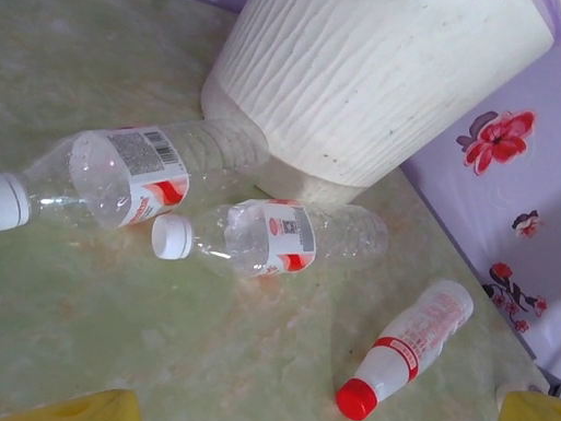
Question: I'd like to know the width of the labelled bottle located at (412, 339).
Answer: 4.9 cm

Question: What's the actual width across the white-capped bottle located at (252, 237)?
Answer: 5.9 cm

